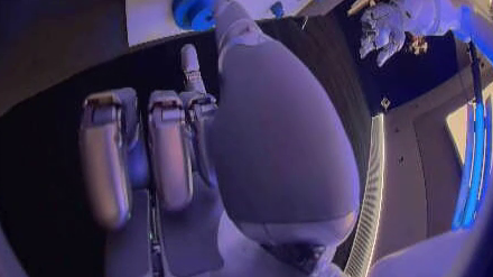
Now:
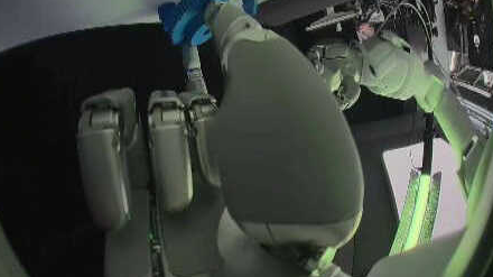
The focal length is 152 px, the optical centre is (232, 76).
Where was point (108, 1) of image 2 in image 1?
out of view
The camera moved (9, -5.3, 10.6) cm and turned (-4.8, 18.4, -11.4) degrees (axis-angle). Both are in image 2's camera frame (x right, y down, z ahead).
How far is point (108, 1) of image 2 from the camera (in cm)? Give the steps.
Match in image 1: out of view, so can't triangulate
Depth by eye ≈ 9.6 cm
